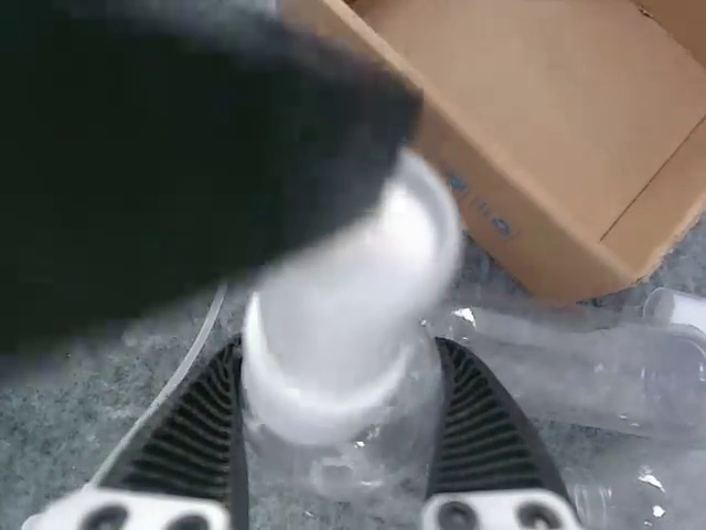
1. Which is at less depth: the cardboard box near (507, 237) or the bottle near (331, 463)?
The bottle.
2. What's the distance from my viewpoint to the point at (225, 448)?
~9 centimeters.
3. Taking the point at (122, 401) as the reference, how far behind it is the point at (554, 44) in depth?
~5 centimeters.
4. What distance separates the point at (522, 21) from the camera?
~24 centimeters.
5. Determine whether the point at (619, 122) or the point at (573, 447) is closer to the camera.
The point at (573, 447).
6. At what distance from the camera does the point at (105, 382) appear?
~19 centimeters.
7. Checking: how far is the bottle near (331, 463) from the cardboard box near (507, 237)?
~11 centimeters.
